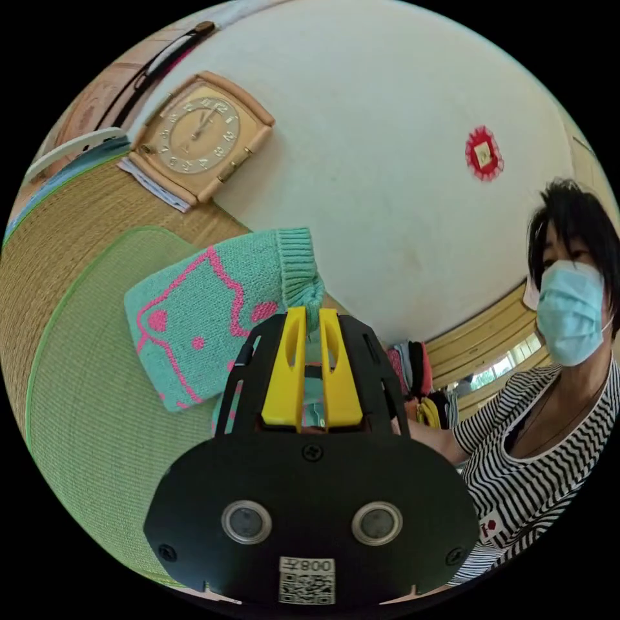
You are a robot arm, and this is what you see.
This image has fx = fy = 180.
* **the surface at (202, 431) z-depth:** 0.19 meters
